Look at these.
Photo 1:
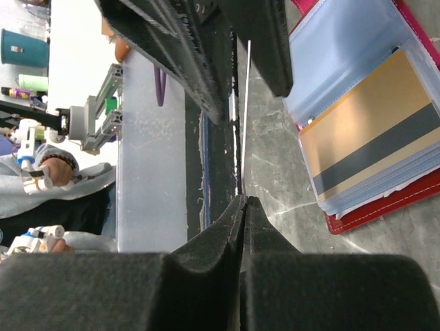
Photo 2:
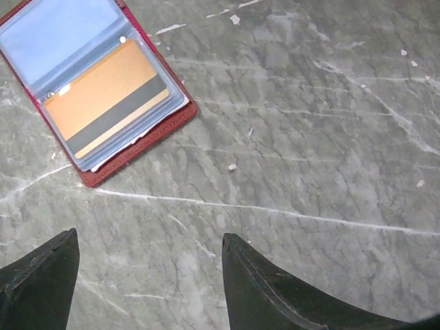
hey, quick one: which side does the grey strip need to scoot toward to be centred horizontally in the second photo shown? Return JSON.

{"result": "right"}

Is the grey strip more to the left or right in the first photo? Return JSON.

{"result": "right"}

